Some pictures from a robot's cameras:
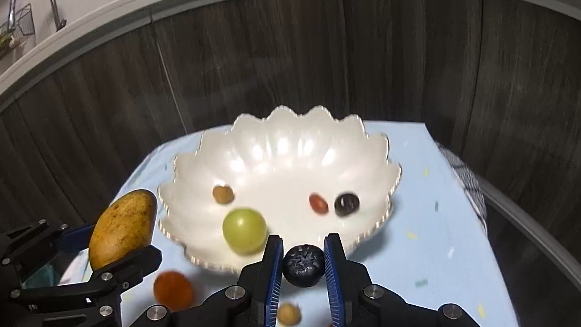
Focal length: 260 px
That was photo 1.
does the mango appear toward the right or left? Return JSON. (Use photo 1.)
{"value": "left"}
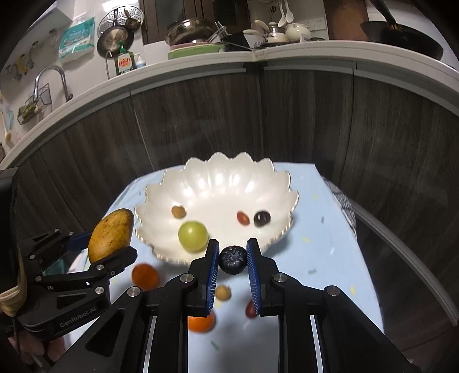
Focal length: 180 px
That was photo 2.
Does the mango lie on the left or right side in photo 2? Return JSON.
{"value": "left"}
